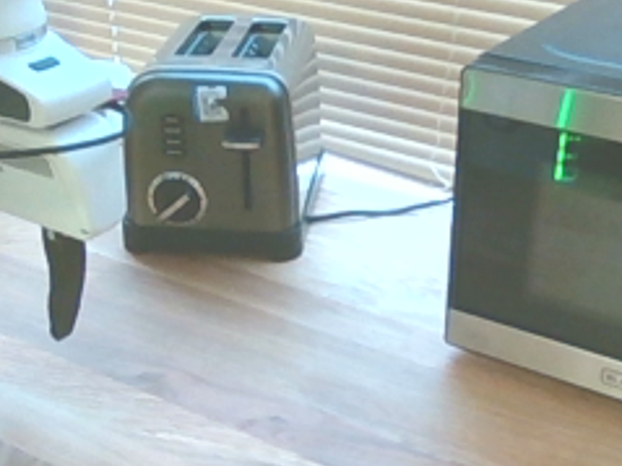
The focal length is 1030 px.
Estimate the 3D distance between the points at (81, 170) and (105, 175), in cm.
2.0
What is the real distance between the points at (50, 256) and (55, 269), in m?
0.01
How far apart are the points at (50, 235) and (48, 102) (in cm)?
10.9
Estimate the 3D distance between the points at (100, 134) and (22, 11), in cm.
8.6
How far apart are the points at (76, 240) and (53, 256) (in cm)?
1.9
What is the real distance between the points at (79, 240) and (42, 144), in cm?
9.2
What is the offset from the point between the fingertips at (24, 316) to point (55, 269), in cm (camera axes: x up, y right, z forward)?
3.3, 4.1, -6.3
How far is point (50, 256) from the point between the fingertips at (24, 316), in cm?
8.7
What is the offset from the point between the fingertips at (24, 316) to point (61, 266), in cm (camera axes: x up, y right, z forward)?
3.5, 4.6, -6.6
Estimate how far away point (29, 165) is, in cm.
66.4
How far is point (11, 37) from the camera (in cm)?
63.2
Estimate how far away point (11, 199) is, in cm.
68.5
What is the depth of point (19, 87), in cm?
61.7
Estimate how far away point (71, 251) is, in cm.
70.3
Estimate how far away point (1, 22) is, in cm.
62.2
